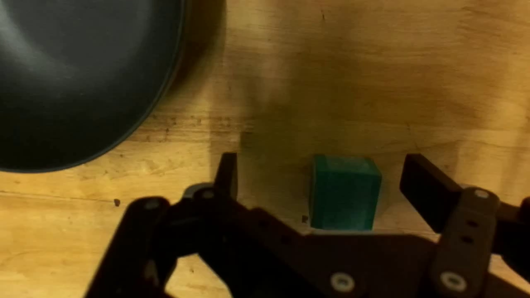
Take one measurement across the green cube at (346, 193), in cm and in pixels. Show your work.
True span ≈ 3.7 cm
Opposite edges: (309, 191), (378, 196)
Apparent span = √((378 − 309)² + (196 − 191)²) = 69 px
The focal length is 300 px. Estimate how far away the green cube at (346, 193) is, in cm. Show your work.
Depth = focal length × true span ÷ apparent span = 300 × 3.7 ÷ 69 = 16.1 cm
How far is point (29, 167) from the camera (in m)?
0.140
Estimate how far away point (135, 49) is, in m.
0.178
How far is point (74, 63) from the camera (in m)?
0.185
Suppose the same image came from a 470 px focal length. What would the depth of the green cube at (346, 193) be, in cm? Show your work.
Depth = focal length × true span ÷ apparent span = 470 × 3.7 ÷ 69 = 25.2 cm
